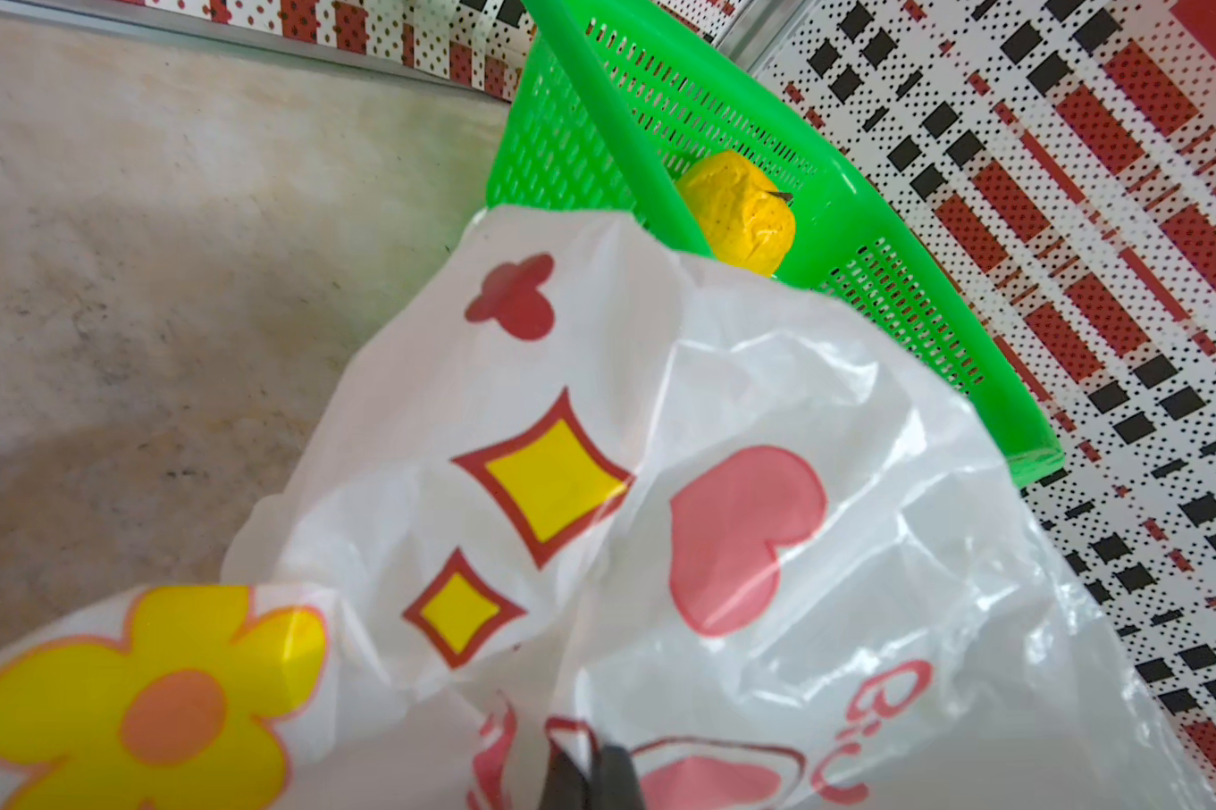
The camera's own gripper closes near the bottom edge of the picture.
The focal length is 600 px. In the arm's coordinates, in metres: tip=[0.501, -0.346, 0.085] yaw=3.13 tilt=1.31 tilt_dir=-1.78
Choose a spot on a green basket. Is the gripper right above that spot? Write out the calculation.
Green basket: pixel (616, 142)
Where the gripper would land: (585, 779)
Offset right in the picture ≈ -0.008 m (as if seen from straight overhead; perspective puts the point's pixel right of the landing spot)
Offset up in the picture ≈ 0.162 m
Picture right, in the arm's axes = (cos(yaw), sin(yaw)) = (cos(3.13), sin(3.13)) = (-1.000, 0.012)
Picture up, in the arm's axes = (-sin(yaw), cos(yaw)) = (-0.012, -1.000)
Move = offset right × picture right + offset up × picture up = -0.008 × (-1.000, 0.012) + 0.162 × (-0.012, -1.000) = (0.006, -0.162) m
New position = tip + move = (0.501, -0.346) + (0.006, -0.162) = (0.507, -0.508) m
Distance to move = √(0.006² + (-0.162)²) = 0.162 m
Lined up (within 0.02 m)? 0.162 ≥ 0.02, so no
